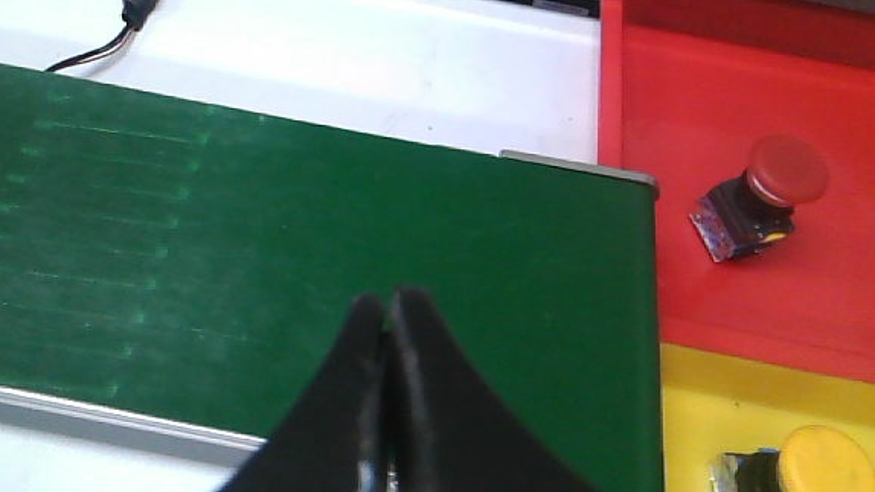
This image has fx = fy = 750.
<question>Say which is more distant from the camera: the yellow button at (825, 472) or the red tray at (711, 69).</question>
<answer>The red tray.</answer>
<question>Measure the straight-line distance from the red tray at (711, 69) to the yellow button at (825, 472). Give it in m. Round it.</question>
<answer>About 0.28 metres.</answer>
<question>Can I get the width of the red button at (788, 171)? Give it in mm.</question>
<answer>About 37 millimetres.</answer>
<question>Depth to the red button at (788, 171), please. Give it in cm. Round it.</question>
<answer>About 37 centimetres.</answer>
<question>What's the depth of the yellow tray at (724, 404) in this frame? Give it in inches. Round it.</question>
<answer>About 15 inches.</answer>
